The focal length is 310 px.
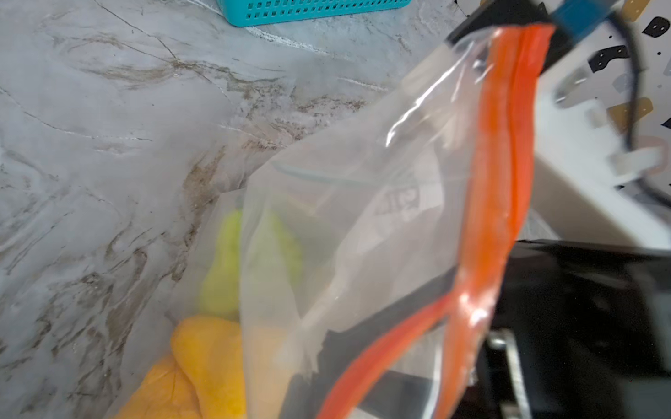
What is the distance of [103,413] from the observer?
0.191 meters

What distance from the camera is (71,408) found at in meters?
0.186

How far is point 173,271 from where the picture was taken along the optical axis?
0.238 meters

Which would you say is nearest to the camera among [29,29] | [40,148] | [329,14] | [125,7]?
[40,148]

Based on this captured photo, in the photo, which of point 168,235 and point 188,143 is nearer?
point 168,235

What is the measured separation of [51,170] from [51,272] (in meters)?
0.081

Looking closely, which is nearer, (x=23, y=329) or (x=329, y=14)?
(x=23, y=329)

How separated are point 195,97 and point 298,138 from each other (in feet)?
0.363

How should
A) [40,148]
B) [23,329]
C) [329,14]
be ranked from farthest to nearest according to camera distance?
[329,14] > [40,148] > [23,329]

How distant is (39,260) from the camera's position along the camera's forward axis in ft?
0.683

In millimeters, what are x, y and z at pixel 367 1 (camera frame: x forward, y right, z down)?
(413, 39, -255)

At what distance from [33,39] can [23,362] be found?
10.50 inches

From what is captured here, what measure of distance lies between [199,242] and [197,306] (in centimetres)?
5.0

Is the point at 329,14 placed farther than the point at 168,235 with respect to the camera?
Yes

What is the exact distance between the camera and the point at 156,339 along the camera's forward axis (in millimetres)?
217

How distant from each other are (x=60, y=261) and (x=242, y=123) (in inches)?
7.44

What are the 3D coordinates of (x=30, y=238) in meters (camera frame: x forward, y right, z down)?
(0.211, -0.228, 0.020)

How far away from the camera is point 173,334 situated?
0.683 ft

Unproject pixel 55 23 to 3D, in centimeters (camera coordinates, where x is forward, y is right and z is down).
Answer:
(28.0, -27.2, -17.0)

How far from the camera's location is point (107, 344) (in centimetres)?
20.6

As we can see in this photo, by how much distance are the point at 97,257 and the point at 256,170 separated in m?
0.147

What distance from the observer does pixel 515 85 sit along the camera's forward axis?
0.290 ft

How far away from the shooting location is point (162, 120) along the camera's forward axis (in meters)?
0.282
